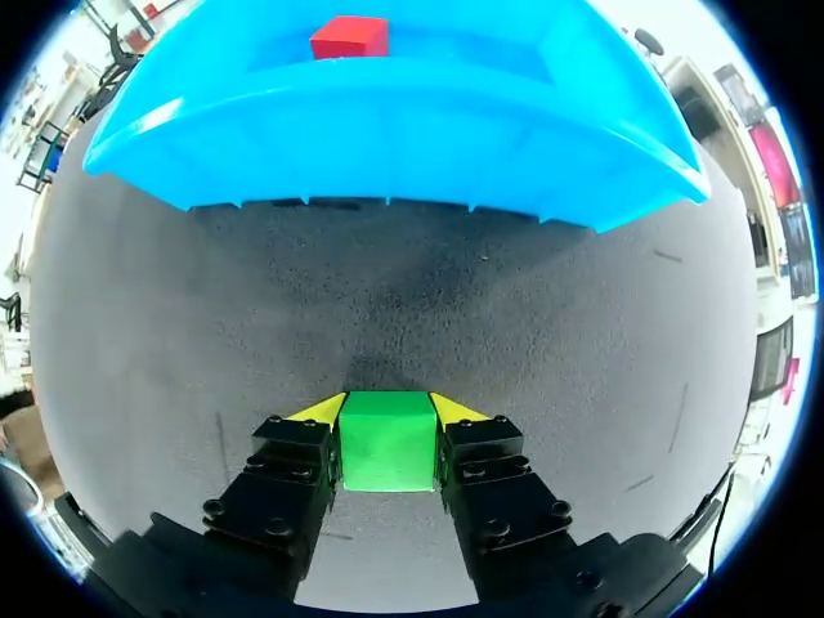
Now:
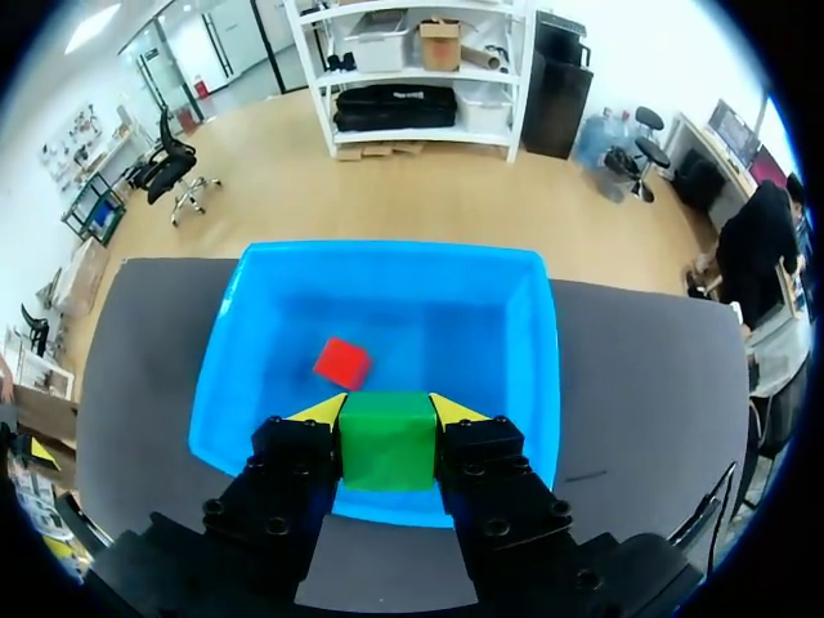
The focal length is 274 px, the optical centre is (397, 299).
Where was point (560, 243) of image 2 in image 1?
hidden
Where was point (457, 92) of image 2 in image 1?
out of view
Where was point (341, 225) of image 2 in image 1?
hidden
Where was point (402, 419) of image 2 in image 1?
moved
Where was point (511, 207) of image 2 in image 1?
hidden
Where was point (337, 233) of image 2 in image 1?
hidden
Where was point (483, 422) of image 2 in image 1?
on the gripper
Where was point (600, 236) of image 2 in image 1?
hidden
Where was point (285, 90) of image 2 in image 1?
out of view
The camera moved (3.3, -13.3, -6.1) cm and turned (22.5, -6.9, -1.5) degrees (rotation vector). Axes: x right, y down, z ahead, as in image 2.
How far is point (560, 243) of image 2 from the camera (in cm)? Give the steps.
Match in image 1: hidden, so can't triangulate
Depth by eye ≈ 110.2 cm
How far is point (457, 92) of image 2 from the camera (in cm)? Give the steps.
Match in image 1: out of view, so can't triangulate
Depth by eye ≈ 117.5 cm
